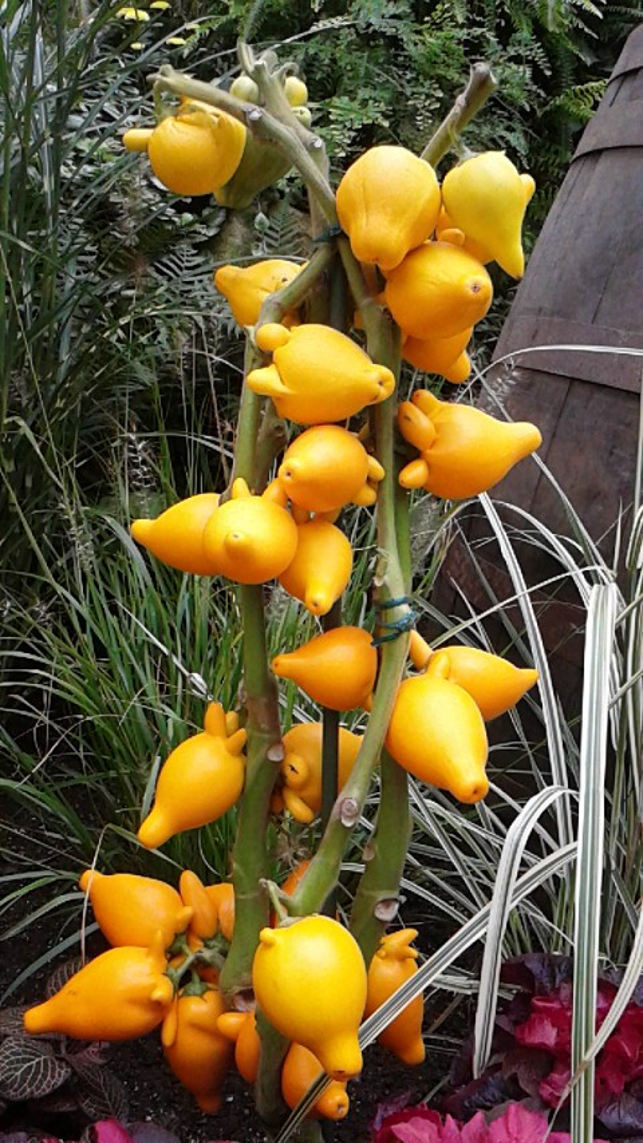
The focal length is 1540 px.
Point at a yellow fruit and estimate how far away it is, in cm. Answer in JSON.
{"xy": [314, 989], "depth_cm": 60.7}
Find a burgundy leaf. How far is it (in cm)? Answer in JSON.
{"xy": [480, 1095], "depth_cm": 78.0}
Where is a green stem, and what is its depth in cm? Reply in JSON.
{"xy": [257, 739], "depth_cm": 69.2}
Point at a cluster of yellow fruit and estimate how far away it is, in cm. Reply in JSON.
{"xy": [198, 1005], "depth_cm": 73.4}
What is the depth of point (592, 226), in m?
1.156
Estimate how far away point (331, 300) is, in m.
0.668
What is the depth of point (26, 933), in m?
1.105
